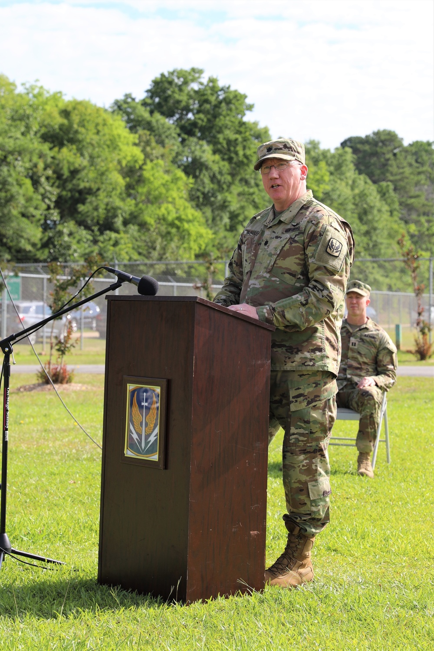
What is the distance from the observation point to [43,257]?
107ft

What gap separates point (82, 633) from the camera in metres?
2.74

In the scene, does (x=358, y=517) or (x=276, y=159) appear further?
(x=358, y=517)

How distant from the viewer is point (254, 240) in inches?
148

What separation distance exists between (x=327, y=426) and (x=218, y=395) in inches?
30.9

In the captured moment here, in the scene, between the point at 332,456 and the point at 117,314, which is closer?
the point at 117,314

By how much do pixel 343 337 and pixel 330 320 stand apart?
3.65 meters

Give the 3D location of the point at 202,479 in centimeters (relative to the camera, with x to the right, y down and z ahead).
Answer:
(-6, 65, 290)

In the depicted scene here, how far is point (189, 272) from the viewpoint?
125 ft

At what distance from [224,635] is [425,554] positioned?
1879mm

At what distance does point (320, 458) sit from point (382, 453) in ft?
14.3

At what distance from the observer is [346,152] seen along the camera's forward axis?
224ft

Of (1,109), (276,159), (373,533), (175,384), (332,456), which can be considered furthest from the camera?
(1,109)

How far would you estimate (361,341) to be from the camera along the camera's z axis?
7.04 meters

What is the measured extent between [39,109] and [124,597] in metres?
37.3

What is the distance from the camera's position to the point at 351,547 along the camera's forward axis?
4312 mm

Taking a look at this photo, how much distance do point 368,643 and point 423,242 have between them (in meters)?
66.6

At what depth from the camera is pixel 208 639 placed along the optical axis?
2688mm

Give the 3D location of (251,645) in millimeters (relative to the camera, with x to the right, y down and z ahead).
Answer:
(130, 1222, 2650)

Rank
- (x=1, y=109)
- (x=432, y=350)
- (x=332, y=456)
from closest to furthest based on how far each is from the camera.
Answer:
(x=332, y=456) < (x=432, y=350) < (x=1, y=109)

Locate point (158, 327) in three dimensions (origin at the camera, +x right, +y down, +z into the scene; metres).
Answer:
(-0.25, 0.01, 2.99)

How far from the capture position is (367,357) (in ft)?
23.3

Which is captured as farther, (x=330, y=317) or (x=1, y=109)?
(x=1, y=109)
